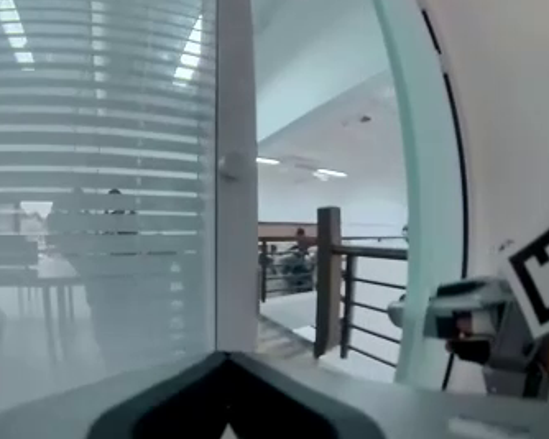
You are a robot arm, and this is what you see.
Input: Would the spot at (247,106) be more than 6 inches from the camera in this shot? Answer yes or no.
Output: yes
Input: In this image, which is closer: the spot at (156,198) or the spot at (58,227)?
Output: the spot at (58,227)
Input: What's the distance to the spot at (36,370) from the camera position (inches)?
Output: 5.3 inches
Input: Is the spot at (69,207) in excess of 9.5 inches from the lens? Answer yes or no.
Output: no
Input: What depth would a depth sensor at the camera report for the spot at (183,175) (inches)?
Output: 9.1 inches
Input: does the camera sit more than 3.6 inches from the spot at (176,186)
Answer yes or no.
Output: yes
